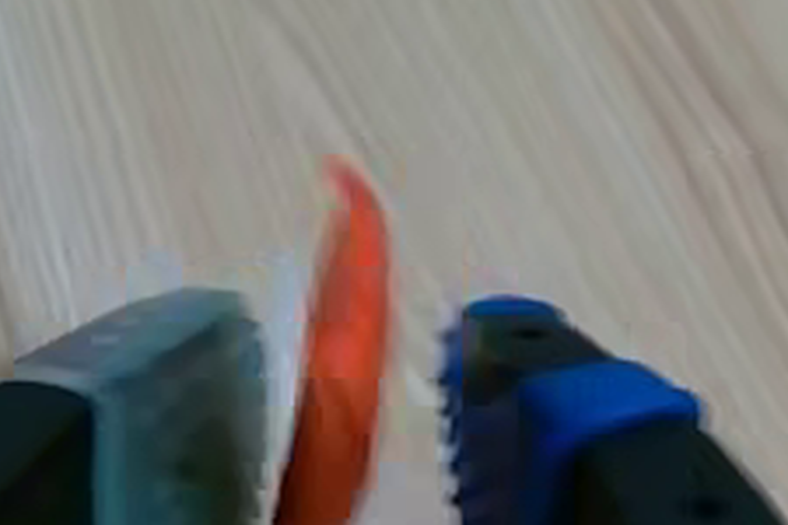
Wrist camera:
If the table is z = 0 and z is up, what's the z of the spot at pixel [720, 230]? 0.0 centimetres
